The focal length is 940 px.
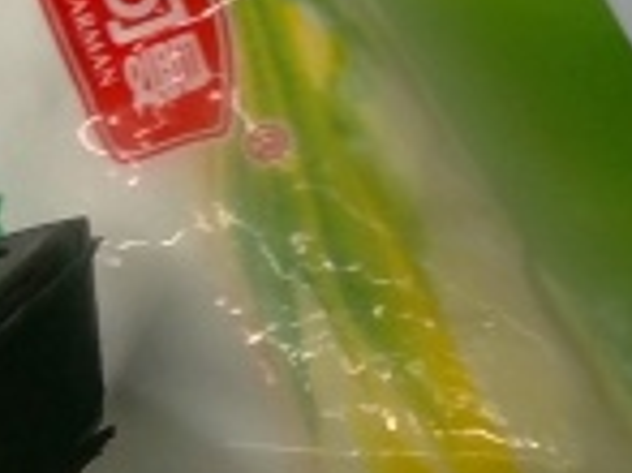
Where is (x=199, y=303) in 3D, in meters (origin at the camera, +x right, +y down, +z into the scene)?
(-0.012, 0.007, 0.098)

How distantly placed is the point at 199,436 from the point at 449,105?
4.7 centimetres

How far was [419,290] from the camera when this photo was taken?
0.308 feet

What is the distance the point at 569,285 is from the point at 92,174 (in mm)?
53

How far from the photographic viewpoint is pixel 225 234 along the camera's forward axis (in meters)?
0.10

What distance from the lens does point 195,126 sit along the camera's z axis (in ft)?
0.34

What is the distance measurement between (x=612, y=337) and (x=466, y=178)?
23 millimetres

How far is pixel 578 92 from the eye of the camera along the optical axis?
113mm

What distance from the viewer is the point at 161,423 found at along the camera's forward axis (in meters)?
0.10

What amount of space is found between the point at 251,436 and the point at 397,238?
2.5 centimetres

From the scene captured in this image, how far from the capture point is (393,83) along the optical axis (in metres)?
0.11

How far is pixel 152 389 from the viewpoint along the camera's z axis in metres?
0.10

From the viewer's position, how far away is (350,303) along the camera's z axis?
94 millimetres

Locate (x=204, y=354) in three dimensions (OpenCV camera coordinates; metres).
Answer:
(-0.011, 0.012, 0.096)

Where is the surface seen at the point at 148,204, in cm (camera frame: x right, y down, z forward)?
(-1.8, -0.3, 10.2)

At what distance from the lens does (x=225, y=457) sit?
3.62 inches

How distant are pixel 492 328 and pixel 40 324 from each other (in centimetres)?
4.3

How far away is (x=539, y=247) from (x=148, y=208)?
0.04m
